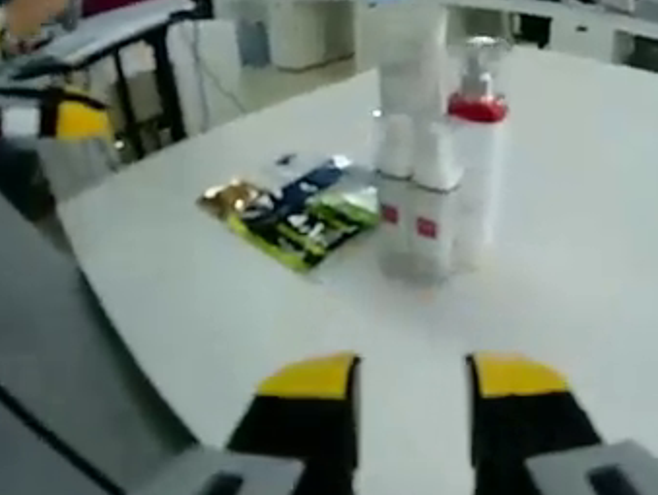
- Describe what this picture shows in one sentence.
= A gripper with yellow-tipped black jaws faces a white table holding some shiny packets and a group of whitish bottles, one with a red collar.
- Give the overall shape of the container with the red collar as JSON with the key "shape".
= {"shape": "cylindrical"}
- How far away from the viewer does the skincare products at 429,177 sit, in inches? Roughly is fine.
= 9
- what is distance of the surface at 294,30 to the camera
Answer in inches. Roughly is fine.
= 129
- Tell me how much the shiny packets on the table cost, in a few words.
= Can't tell from the photo.
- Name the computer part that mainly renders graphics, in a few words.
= The graphics card (GPU).
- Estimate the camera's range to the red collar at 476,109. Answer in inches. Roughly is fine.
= 9
